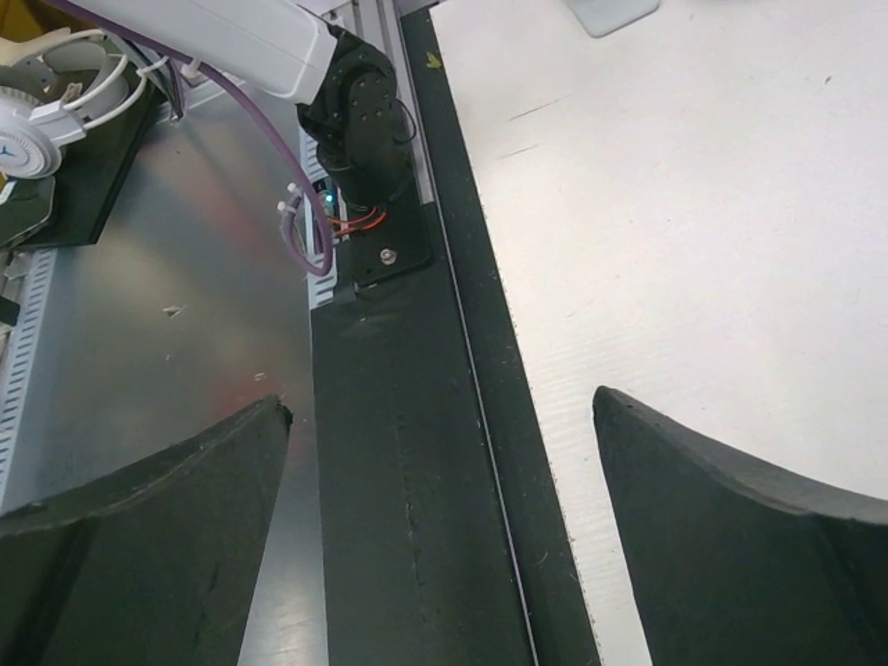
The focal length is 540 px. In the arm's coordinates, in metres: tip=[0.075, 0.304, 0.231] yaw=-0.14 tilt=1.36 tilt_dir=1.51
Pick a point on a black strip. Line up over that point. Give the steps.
Black strip: at (416, 486)
Going straight down, the gripper lands at: (558, 518)
Gap right in the picture ≈ -0.092 m
Gap up in the picture ≈ 0.024 m
Picture right, in the arm's axes = (cos(yaw), sin(yaw)) = (cos(-0.14), sin(-0.14)) = (0.990, -0.140)
Picture up, in the arm's axes = (-sin(yaw), cos(yaw)) = (0.140, 0.990)
Move = gap right * picture right + gap up * picture up = -0.092 * (0.990, -0.140) + 0.024 * (0.140, 0.990) = (-0.088, 0.037) m
Goal = tip + move = (0.075, 0.304) + (-0.088, 0.037) = (-0.013, 0.341) m
Distance to move = sqrt((-0.088)^2 + 0.037^2) = 0.095 m
Lined up before moving (within 0.02 m)? 0.095 >= 0.02, so no
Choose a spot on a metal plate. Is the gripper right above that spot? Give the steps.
Metal plate: at (167, 347)
Going straight down, the gripper lands at: (558, 518)
Gap right in the picture ≈ -0.349 m
Gap up in the picture ≈ 0.168 m
Picture right, in the arm's axes = (cos(yaw), sin(yaw)) = (cos(-0.14), sin(-0.14)) = (0.990, -0.140)
Picture up, in the arm's axes = (-sin(yaw), cos(yaw)) = (0.140, 0.990)
Move = gap right * picture right + gap up * picture up = -0.349 * (0.990, -0.140) + 0.168 * (0.140, 0.990) = (-0.322, 0.215) m
Goal = tip + move = (0.075, 0.304) + (-0.322, 0.215) = (-0.247, 0.519) m
Distance to move = sqrt((-0.322)^2 + 0.215^2) = 0.387 m
Lined up (within 0.02 m)? 0.387 >= 0.02, so no
